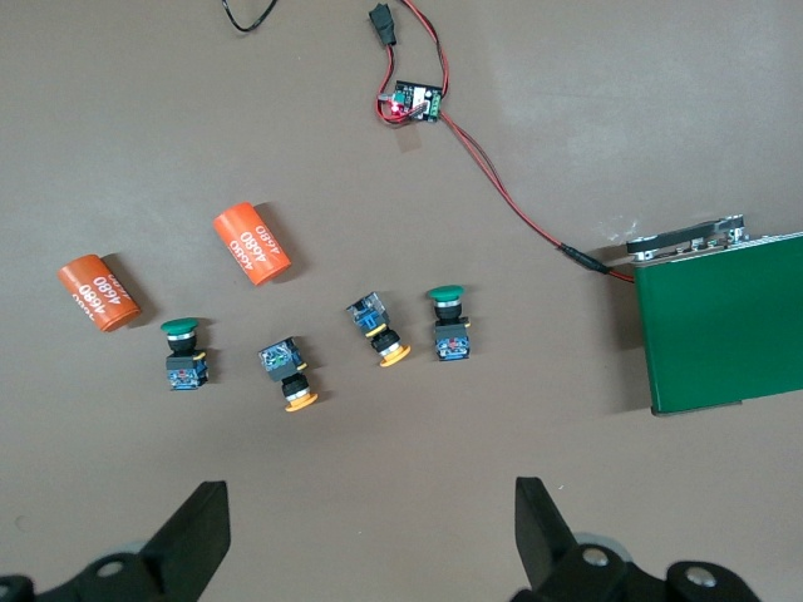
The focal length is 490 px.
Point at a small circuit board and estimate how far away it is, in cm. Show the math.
Pixel: (419, 99)
Opposite edges: (392, 97), (439, 105)
Apparent size = √((439 − 392)² + (105 − 97)²) = 48 px
Real size ≈ 4.9 cm
Depth = focal length × real size ÷ apparent size = 490 × 4.9 ÷ 48 = 50.0 cm
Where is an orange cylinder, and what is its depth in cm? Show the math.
Pixel: (84, 276)
Opposite edges: (74, 261), (122, 324)
Apparent size = √((122 − 74)² + (324 − 261)²) = 79 px
Real size ≈ 8.4 cm
Depth = focal length × real size ÷ apparent size = 490 × 8.4 ÷ 79 = 52.1 cm
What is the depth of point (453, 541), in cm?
59.1
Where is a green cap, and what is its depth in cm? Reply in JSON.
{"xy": [447, 294], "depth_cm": 51.5}
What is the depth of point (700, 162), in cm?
50.4
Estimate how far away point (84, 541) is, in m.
0.62
